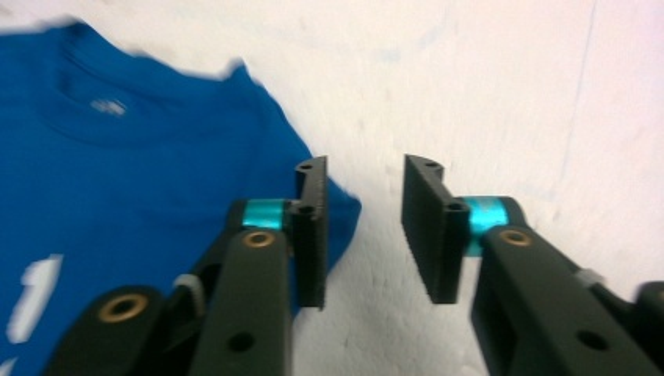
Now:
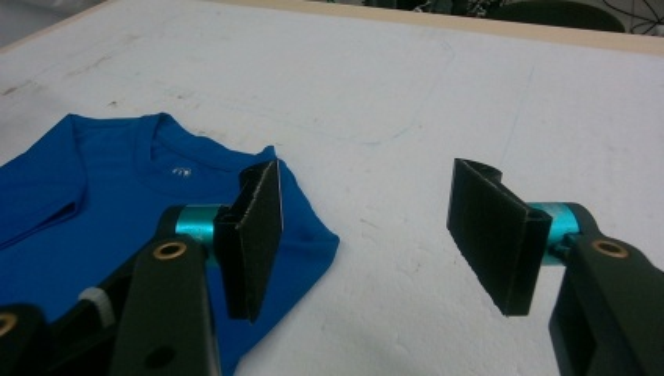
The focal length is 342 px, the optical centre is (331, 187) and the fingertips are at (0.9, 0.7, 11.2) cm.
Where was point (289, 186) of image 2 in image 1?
[275, 123]
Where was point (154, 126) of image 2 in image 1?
[66, 42]
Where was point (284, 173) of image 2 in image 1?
[267, 104]
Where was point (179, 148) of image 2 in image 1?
[104, 72]
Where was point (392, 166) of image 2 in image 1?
[423, 88]
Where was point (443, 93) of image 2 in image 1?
out of view
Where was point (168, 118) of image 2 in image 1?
[87, 30]
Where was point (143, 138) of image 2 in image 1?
[49, 62]
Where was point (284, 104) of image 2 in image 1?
[254, 3]
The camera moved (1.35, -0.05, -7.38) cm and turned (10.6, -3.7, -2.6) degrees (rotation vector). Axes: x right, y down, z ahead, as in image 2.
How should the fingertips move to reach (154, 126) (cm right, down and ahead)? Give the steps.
Match in image 1: (66, 42)
Lens distortion: small
Corrected for the turn = (66, 42) rotated by (-10.6, 3.7, 2.6) degrees = (118, 107)
Parallax in x = 118 − 154 = -36 px
Pixels from centre = 118 − 331 = -213 px
Depth = (focal length × move right − pixels from centre × move ahead) / parallax = (342 × 1.35 − (-213) × (-7.38)) / (-36) = (461.7 − 1571.94) / (-36) = -1110.24 / (-36) = 30.8 cm
Right of the camera ≈ -16.1 cm
Down from the camera ≈ -5.6 cm
From the fingertips = (right, down, depth) − fingertips = (-16.1, -5.6, 30.8) − (0.9, 0.7, 11.2) = (-17.0, -6.3, 19.6) cm
Would the fingertips close on that exact spot? no
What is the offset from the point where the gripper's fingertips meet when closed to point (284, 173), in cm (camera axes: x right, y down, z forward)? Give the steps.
Match in image 1: (267, 104)
Lens distortion: small
Corrected for the turn = (267, 104) rotated by (-10.6, 3.7, 2.6) degrees = (293, 167)
Parallax in x = 293 − 284 = 9 px, too small to triangulate
Depth ≈ 23.9 cm
Right of the camera = (x − centre x) × depth / focal length = (284 − 331) × 23.9 / 342 = -3.3 cm
Down from the camera = (y − centre y) × depth / focal length = (173 − 187) × 23.9 / 342 = -1.0 cm
From the fingertips = (right, down, depth) − fingertips = (-3.3, -1.0, 23.9) − (0.9, 0.7, 11.2) = (-4.2, -1.7, 12.7) cm
Would the fingertips close on that exact spot? no
